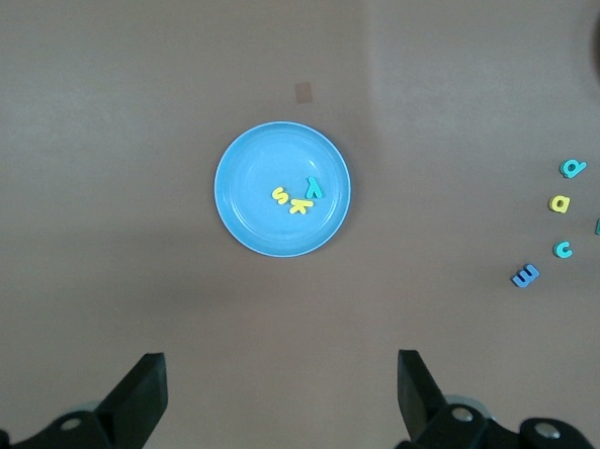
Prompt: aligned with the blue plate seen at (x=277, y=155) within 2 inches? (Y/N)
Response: N.

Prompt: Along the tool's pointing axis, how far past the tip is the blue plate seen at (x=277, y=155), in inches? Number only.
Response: 16.9

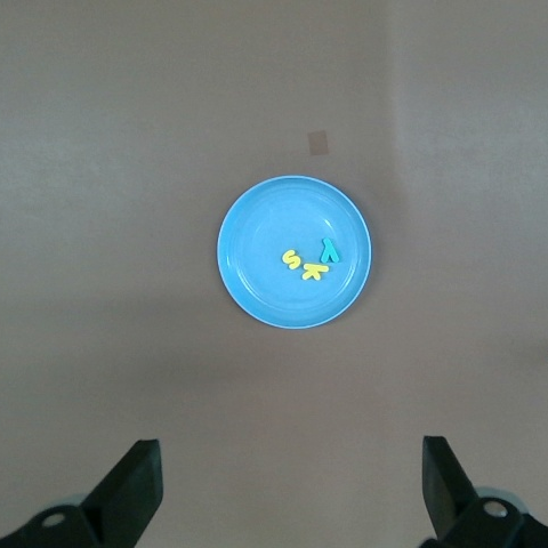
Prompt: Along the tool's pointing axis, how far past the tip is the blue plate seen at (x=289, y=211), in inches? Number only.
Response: 16.9

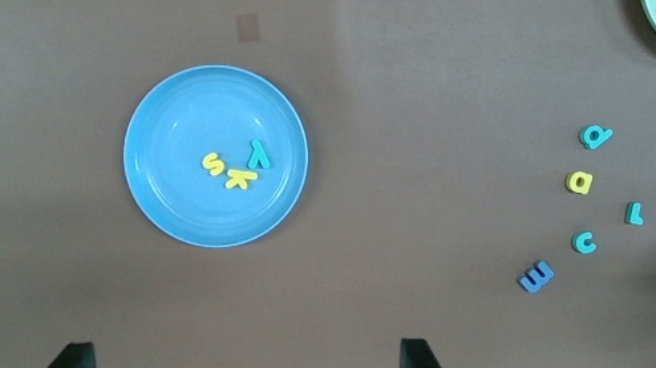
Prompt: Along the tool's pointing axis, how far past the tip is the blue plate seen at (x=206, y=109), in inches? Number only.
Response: 16.2

